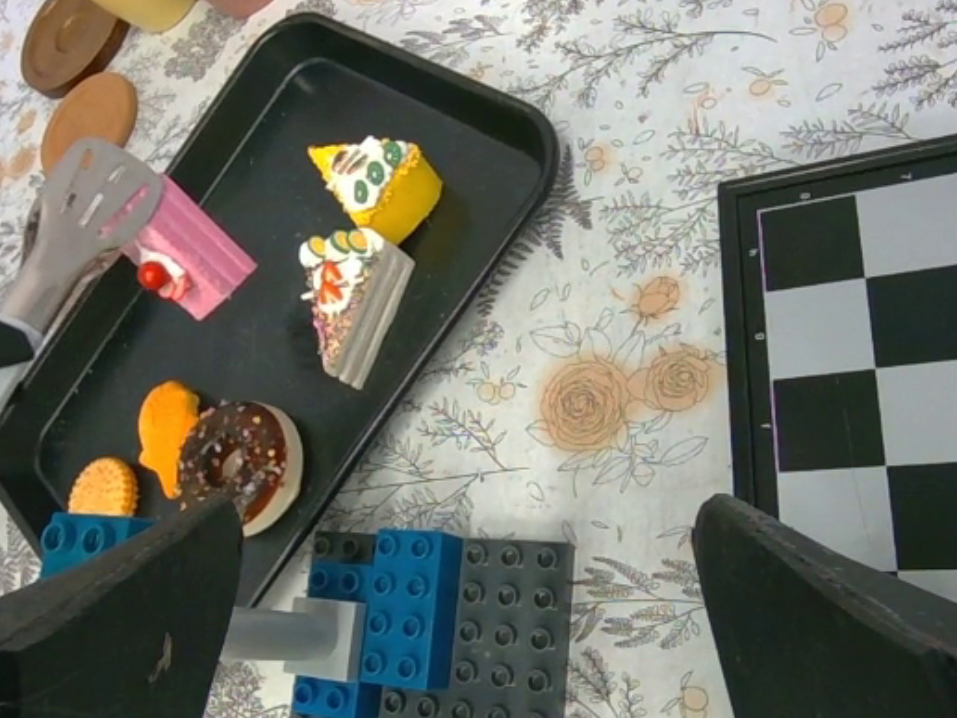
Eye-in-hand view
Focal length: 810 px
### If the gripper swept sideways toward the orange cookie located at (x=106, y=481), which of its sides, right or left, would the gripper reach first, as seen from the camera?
Right

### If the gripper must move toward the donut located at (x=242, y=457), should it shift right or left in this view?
Left

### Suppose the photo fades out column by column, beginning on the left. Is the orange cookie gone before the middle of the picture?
Yes

